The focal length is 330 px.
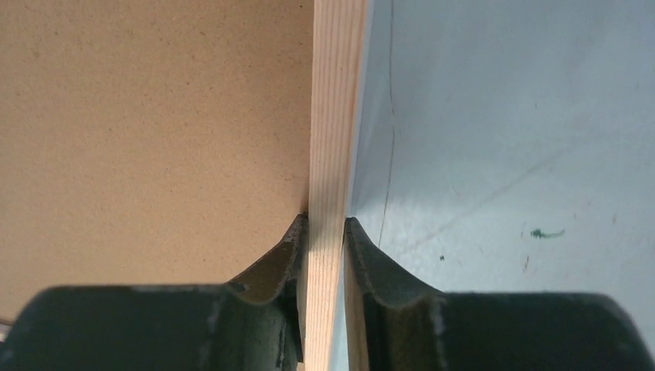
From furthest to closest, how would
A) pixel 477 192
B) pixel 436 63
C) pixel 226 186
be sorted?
pixel 226 186
pixel 477 192
pixel 436 63

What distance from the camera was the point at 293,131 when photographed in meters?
0.140

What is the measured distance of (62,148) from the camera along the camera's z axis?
0.176m

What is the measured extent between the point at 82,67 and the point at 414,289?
16.5 cm

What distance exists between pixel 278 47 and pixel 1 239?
0.855 feet

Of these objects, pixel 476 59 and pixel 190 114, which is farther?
pixel 190 114

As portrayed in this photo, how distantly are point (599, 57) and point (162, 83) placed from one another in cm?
16.1

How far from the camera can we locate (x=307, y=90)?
0.422 feet

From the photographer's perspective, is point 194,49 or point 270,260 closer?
point 270,260

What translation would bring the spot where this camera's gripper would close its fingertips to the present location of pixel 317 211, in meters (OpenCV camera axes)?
(-0.004, -0.005, 0.010)

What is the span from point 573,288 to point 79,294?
0.189 metres

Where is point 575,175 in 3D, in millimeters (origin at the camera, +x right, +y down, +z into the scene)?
(94, -4, 126)

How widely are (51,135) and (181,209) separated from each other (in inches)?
3.03

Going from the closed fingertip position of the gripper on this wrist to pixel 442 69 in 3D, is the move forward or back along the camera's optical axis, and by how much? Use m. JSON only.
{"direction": "back", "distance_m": 0.034}

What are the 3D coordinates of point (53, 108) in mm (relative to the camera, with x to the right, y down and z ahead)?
(-136, -38, 162)

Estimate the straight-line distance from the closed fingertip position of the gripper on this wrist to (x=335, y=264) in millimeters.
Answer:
33

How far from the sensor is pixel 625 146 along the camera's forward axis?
0.384 ft

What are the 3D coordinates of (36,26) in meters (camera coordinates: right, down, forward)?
(-0.124, -0.067, 0.139)

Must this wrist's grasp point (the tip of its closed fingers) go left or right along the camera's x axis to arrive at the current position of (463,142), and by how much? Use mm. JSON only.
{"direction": "right", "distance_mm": 53}

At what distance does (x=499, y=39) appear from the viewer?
0.352 ft

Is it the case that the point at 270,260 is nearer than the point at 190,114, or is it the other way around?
the point at 270,260

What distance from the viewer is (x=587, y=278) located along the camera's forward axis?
150 mm

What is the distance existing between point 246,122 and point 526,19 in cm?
10.7

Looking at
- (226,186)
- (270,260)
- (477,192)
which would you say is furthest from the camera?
(226,186)

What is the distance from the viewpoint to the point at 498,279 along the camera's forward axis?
0.161 meters

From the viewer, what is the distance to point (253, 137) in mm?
144

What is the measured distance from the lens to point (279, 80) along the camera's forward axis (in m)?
0.128
